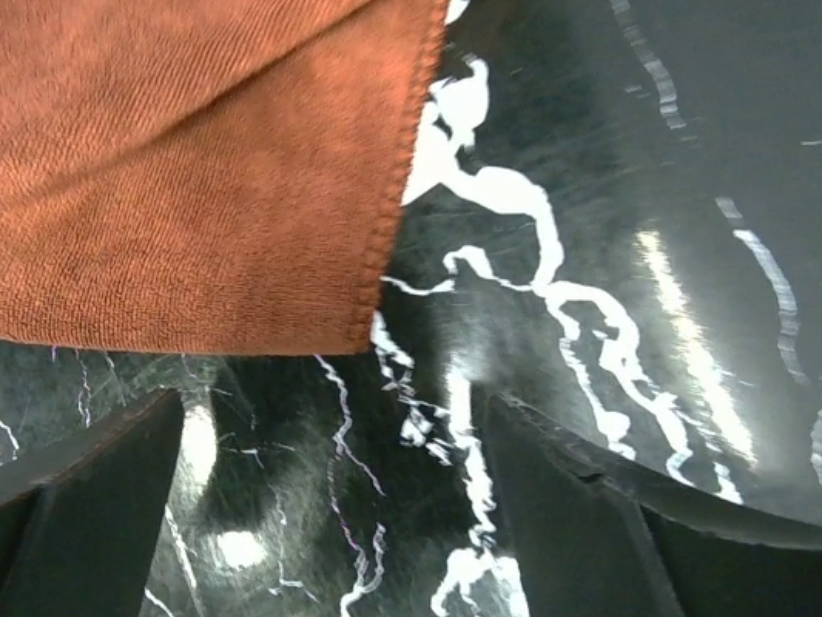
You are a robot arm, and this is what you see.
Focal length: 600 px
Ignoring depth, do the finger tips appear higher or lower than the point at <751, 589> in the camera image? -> higher
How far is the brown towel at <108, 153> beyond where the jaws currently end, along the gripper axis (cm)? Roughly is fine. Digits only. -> 6
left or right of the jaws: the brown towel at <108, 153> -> left
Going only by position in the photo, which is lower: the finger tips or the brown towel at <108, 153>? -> the finger tips
